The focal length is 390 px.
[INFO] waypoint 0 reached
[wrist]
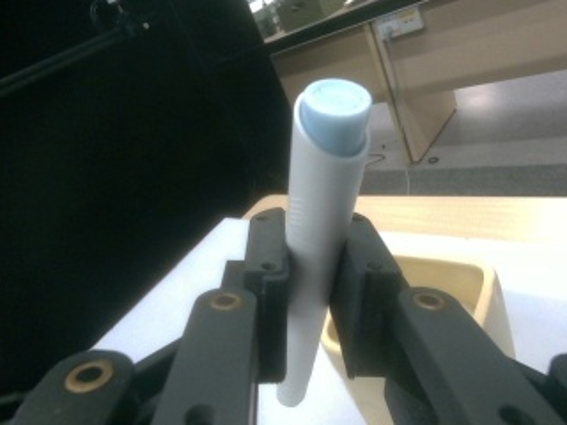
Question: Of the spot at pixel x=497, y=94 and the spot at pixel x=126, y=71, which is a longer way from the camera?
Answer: the spot at pixel x=497, y=94

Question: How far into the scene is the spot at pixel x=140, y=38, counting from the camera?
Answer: 4.2 ft

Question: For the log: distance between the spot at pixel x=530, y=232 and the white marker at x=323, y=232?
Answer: 1.3 ft

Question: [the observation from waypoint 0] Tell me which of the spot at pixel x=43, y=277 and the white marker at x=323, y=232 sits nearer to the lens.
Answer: the white marker at x=323, y=232

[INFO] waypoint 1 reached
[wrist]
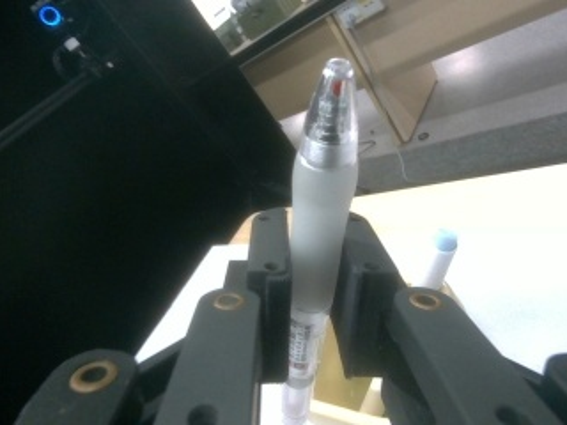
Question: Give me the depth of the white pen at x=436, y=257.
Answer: 0.6 ft

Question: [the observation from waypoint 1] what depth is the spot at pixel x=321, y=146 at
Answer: 0.2 ft

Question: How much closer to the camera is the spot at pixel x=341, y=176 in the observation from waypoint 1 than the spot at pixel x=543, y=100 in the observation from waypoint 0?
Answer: 5.9 ft

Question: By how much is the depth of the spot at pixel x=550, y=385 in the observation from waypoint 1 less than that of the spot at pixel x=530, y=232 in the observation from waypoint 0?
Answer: 1.1 ft

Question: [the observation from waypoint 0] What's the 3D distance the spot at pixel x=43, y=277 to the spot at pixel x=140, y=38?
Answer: 2.7 ft

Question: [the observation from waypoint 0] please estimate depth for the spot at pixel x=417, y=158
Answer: 6.0 ft

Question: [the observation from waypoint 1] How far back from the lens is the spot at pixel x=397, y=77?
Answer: 5.8 ft

